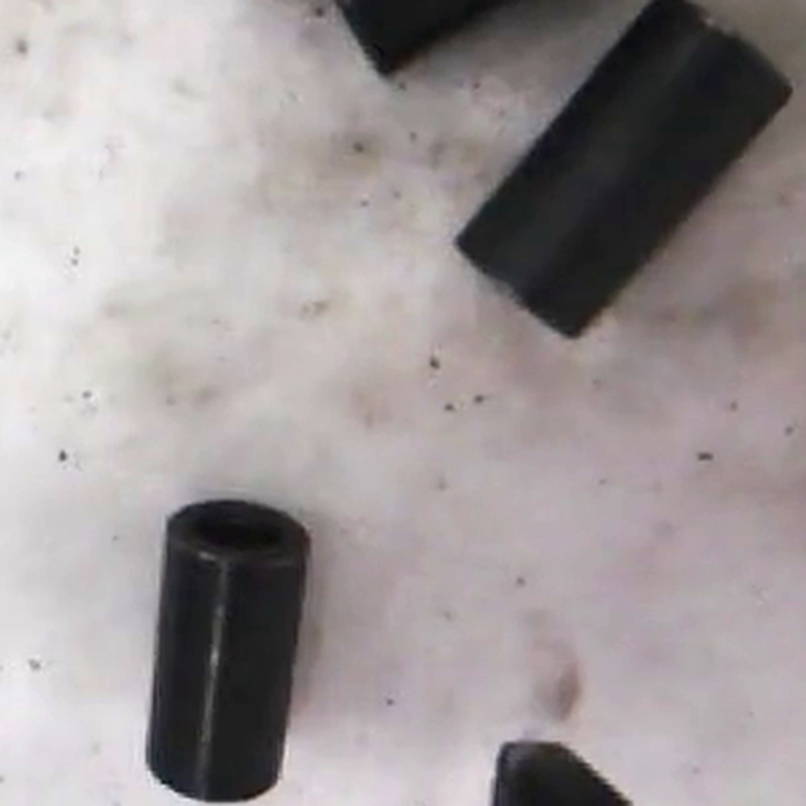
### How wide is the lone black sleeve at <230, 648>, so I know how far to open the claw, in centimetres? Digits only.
1.7

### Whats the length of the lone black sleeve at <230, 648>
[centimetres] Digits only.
3.8

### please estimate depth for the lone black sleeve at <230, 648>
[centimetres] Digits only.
15.8

